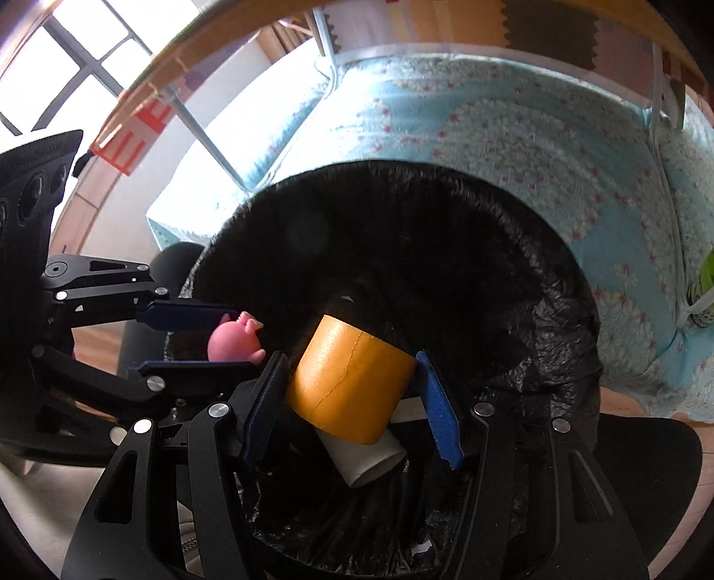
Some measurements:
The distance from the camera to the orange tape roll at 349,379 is ten centimetres.
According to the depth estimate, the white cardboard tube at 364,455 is nineteen centimetres from the camera.
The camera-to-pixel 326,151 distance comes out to thirty-eight centimetres.
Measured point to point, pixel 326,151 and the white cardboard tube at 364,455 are forty centimetres apart.
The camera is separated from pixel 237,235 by sixteen centimetres.
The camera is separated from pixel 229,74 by one hundred nine centimetres.
